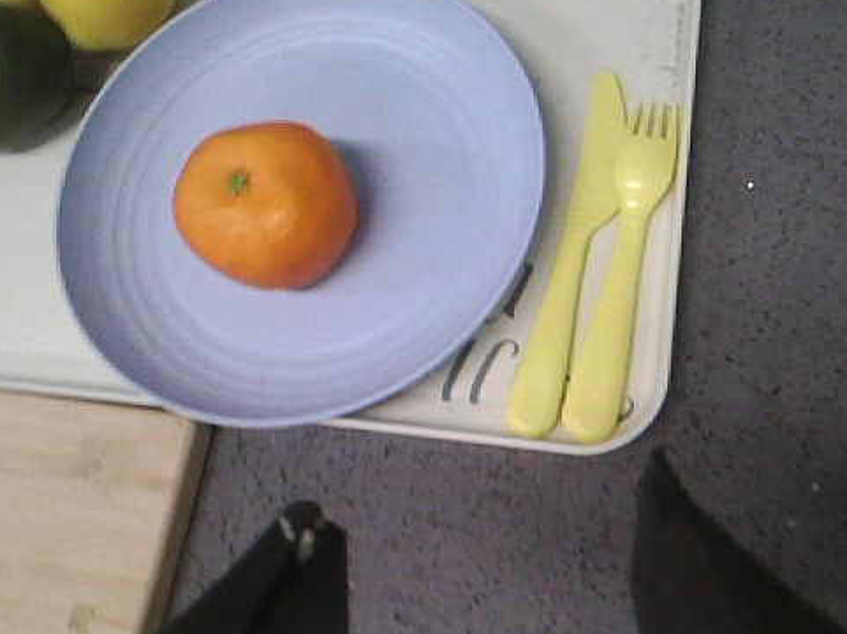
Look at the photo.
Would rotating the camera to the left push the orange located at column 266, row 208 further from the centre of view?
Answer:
no
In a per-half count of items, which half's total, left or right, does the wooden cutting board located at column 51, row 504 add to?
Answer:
left
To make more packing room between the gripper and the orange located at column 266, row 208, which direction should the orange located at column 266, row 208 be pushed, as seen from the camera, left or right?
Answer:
left
